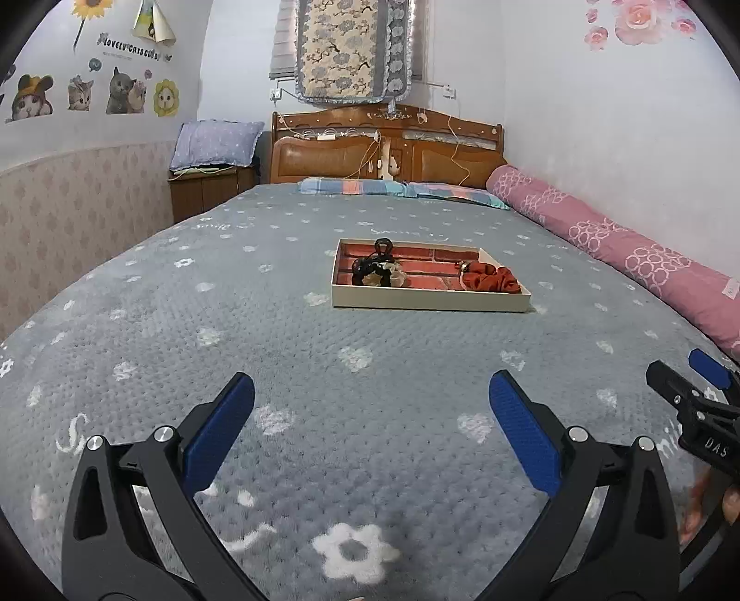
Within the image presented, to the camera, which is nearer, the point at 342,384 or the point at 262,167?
the point at 342,384

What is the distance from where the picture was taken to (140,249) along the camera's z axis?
2.011 ft

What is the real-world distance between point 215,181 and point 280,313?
5.718ft

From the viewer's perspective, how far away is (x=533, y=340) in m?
0.370

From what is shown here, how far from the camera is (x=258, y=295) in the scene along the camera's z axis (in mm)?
435

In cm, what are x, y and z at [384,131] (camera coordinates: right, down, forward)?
(10.2, -121.4, 187.7)

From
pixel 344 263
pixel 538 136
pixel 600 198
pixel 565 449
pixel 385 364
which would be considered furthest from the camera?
pixel 538 136

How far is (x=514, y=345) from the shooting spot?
0.360 metres

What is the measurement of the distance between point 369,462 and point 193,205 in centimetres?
211.4

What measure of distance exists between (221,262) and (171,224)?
1.727 meters

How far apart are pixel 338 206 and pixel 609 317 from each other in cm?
108.9

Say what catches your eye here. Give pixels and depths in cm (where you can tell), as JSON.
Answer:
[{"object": "long pink bolster", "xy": [624, 249]}, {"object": "grey flower-print blanket", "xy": [231, 324], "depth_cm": 35.6}, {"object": "rust-red scrunchie", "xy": [492, 280], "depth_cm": 42.7}, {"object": "shallow cream tray", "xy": [429, 303], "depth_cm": 42.6}]

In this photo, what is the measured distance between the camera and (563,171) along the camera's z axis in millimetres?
1264

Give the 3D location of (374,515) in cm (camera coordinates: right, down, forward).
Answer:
(0.3, 15.3, 15.4)

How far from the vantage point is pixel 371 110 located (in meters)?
1.822

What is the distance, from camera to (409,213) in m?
1.149

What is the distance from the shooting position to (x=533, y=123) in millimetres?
1449

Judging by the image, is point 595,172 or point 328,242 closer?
point 328,242
